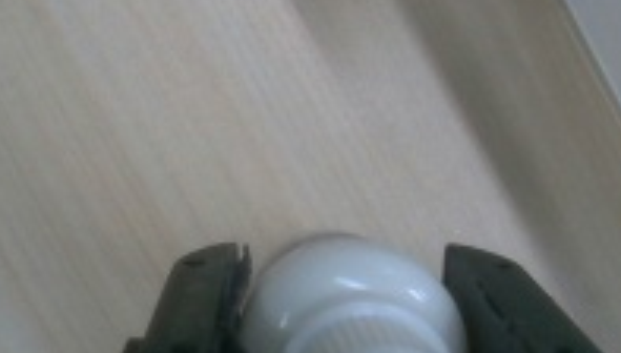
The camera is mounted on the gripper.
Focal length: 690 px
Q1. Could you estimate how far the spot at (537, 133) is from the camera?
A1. approx. 0.170 m

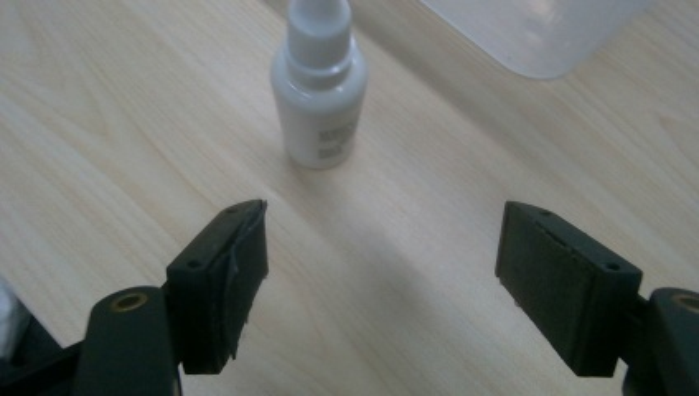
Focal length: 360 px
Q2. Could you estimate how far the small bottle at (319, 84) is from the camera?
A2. approx. 0.102 m

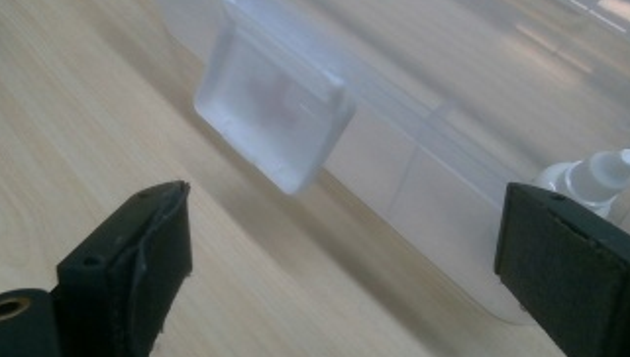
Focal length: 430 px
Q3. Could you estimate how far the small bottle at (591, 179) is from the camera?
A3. approx. 0.167 m

